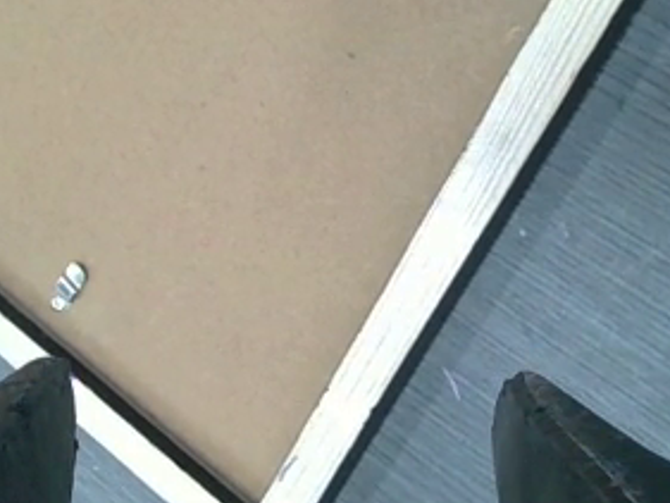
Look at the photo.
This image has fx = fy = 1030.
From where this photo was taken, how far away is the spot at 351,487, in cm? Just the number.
32.7

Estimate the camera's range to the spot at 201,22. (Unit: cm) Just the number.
30.3

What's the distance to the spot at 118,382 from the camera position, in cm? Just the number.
35.1

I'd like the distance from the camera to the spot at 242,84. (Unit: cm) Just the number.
30.1

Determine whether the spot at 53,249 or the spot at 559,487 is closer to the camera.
spot at 559,487

